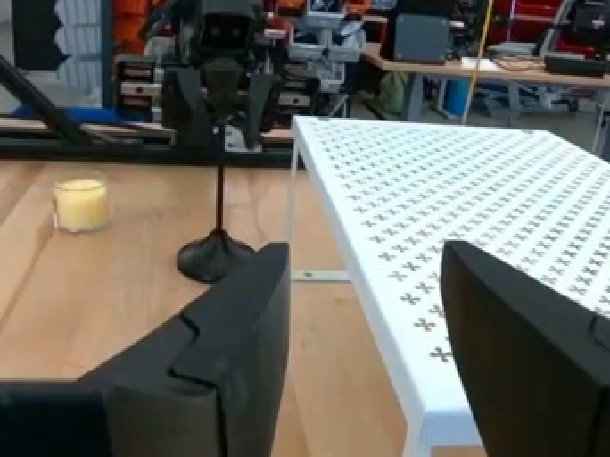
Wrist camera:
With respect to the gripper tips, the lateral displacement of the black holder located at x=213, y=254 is 9.1 cm to the left.
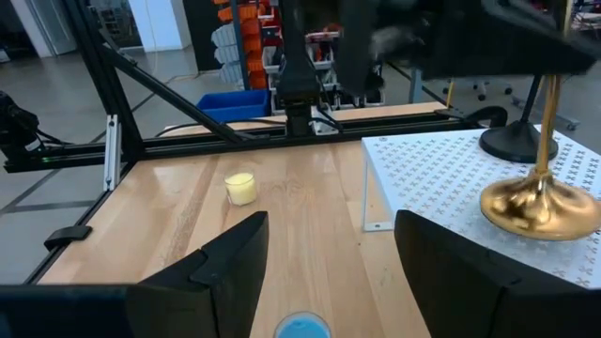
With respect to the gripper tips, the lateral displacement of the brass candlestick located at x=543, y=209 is 14.6 cm to the right.
